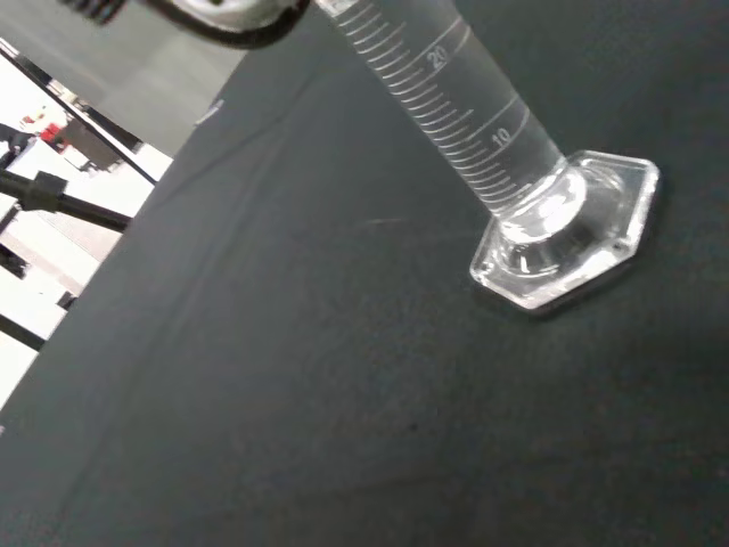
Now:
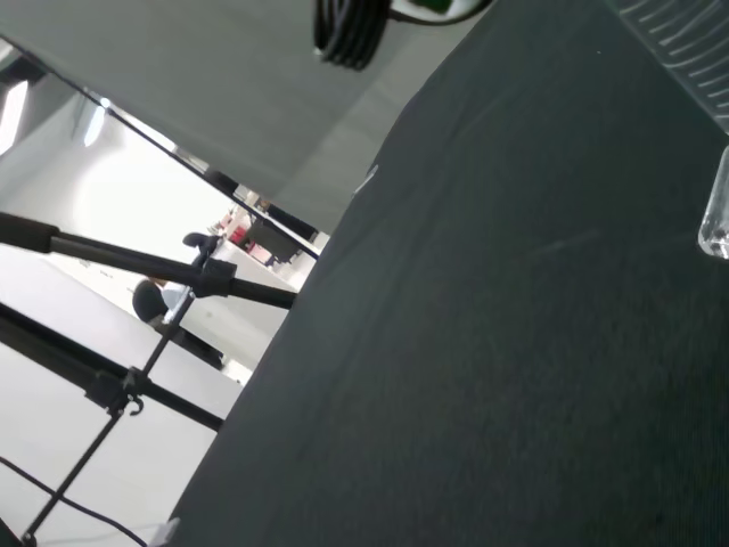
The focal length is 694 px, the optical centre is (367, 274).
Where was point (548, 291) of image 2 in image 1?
[364, 257]
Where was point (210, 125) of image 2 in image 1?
[36, 21]
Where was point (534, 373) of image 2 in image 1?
[347, 321]
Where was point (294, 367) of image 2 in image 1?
[128, 292]
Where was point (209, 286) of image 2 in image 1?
[35, 199]
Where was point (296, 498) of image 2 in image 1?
[134, 410]
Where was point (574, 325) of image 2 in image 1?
[380, 288]
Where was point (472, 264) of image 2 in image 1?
[306, 223]
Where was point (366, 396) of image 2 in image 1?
[204, 326]
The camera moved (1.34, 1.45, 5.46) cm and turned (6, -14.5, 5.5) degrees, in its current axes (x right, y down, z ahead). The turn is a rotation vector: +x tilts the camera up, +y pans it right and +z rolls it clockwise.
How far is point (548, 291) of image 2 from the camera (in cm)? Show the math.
Same point in image 1: (364, 257)
Lens distortion: small
With the camera's turn undone = (364, 257) rotated by (-6, 14.5, -5.5) degrees = (545, 322)
Parallax in y = 322 − 291 = 31 px
Pixels from centre = 322 − 274 = 48 px
Depth = (focal length × move down − pixels from centre × move ahead) ÷ parallax = (694 × 1.45 − 48 × 5.46) ÷ 31 = (1006.3 − 262.08) ÷ 31 = 744.22 ÷ 31 = 24.0 cm
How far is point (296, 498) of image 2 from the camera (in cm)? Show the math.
Same point in image 1: (134, 410)
Lens distortion: small
With the camera's turn undone = (134, 410) rotated by (-6, 14.5, -5.5) degrees = (331, 492)
Parallax in x = 331 − 296 = 35 px
Pixels from centre = 331 − 367 = -36 px
Depth = (focal length × move right − pixels from centre × move ahead) ÷ parallax = (694 × 1.34 − (-36) × 5.46) ÷ 35 = (929.96 − (-196.56)) ÷ 35 = 1126.52 ÷ 35 = 32.2 cm
